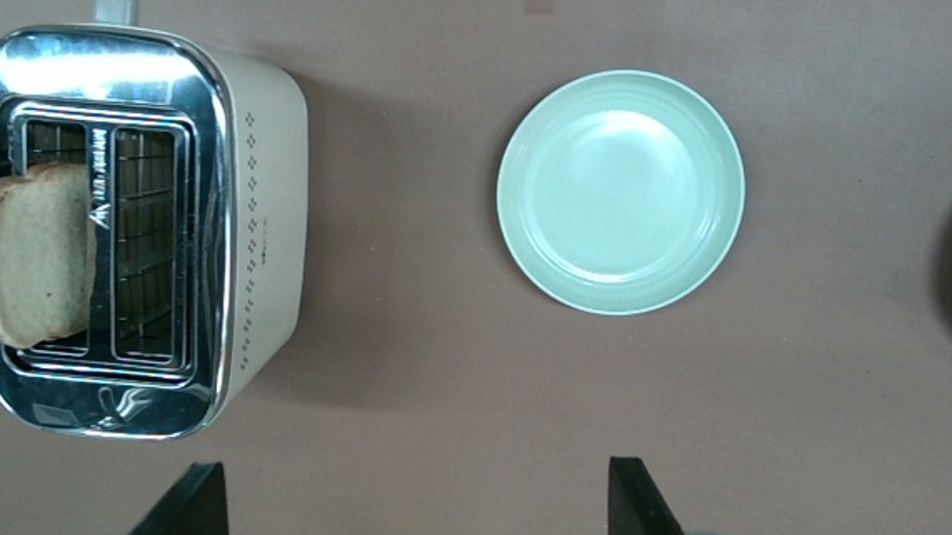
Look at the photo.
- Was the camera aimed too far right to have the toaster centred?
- yes
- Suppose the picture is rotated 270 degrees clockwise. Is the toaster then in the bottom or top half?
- bottom
